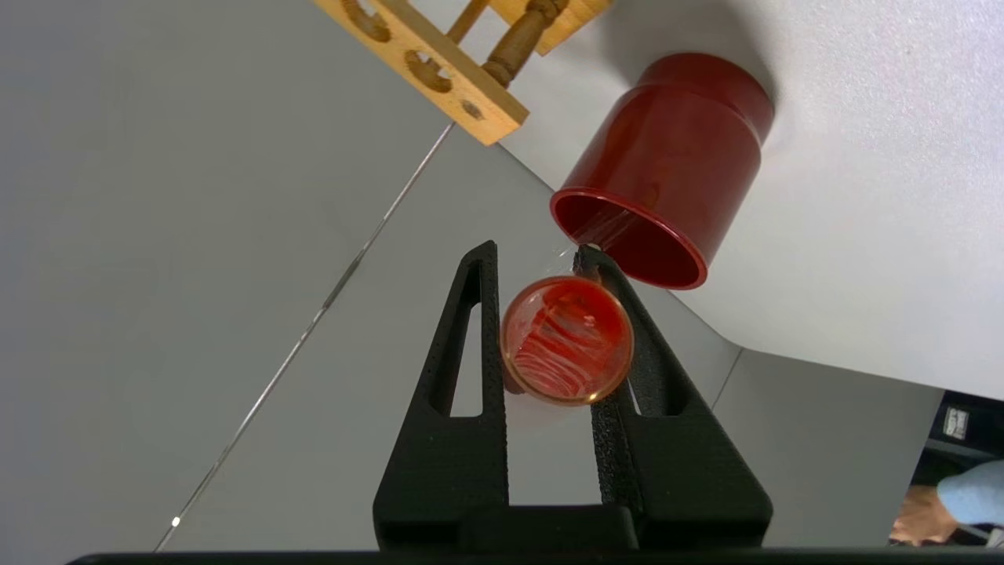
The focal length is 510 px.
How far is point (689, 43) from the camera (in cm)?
23.5
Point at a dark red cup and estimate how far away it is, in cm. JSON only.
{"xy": [663, 173], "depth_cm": 21.4}
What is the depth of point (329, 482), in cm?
40.6
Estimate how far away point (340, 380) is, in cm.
40.4
